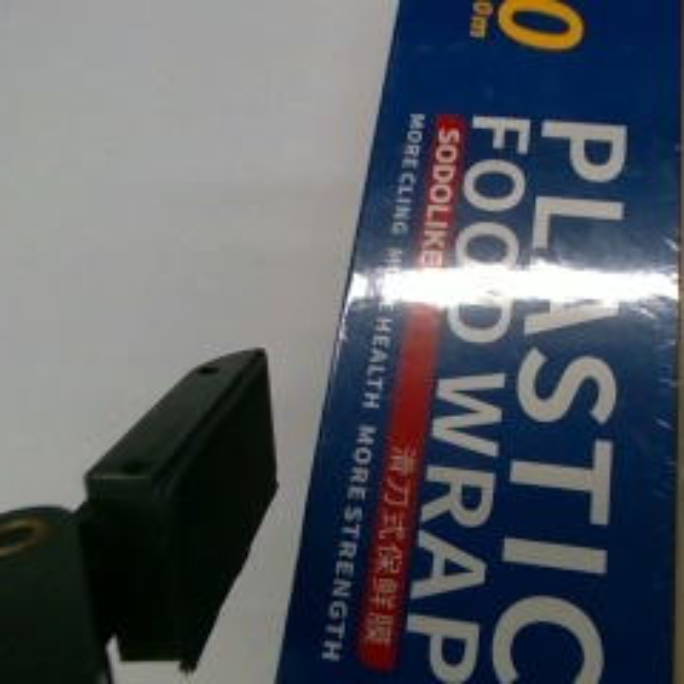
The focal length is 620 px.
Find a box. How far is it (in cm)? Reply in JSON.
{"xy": [517, 354], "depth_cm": 9.1}
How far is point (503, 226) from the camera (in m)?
0.098
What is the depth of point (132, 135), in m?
0.175
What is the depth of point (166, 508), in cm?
6.3
